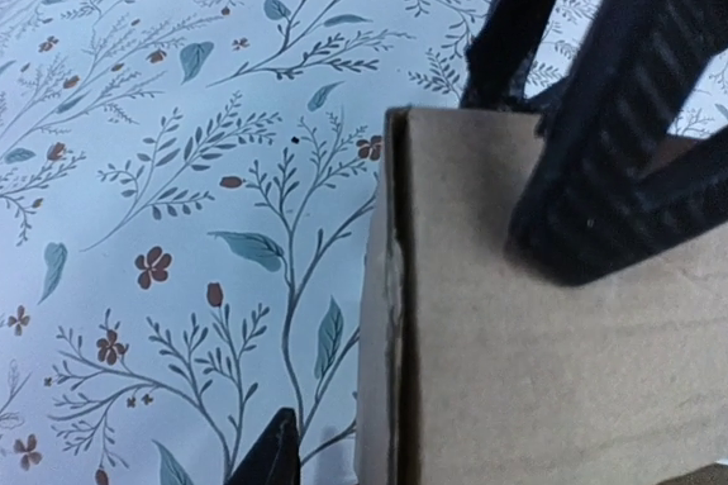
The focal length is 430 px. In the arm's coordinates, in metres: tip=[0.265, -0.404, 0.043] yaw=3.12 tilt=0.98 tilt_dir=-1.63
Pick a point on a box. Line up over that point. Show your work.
Box: pixel (519, 395)
Going straight down, the gripper lands at: (367, 430)
Error right in the picture ≈ 0.015 m
Error up in the picture ≈ 0.001 m
Picture right, in the arm's axes = (cos(yaw), sin(yaw)) = (cos(3.12), sin(3.12)) = (-1.000, 0.022)
Picture up, in the arm's axes = (-sin(yaw), cos(yaw)) = (-0.022, -1.000)
Move = error right × picture right + error up × picture up = 0.015 × (-1.000, 0.022) + 0.001 × (-0.022, -1.000) = (-0.015, -0.001) m
Target = tip + move = (0.265, -0.404) + (-0.015, -0.001) = (0.250, -0.405) m
Length of the move = √((-0.015)² + (-0.001)²) = 0.015 m
Lined up to begin with (within 0.02 m)? 0.015 < 0.02, so yes
